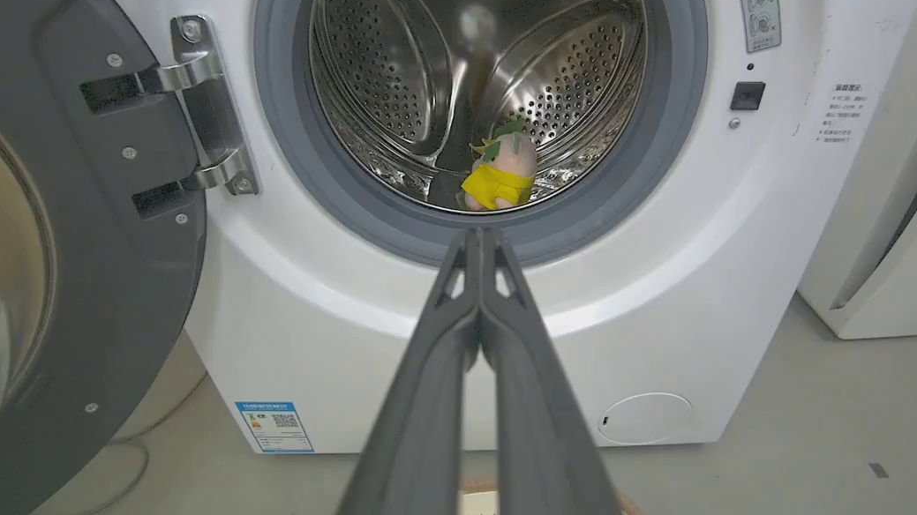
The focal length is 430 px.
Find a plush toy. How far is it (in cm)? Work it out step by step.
Location: (503, 172)
Opposite edges: (473, 165), (536, 165)
Size in pixels = 536 - 473 = 63 px
Actual size ≈ 8.1 cm
Depth = focal length · actual size / size in pixels = 430 · 8.1 / 63 = 55.3 cm
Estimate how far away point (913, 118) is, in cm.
56.7
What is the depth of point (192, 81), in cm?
29.8
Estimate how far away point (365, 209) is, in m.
0.39
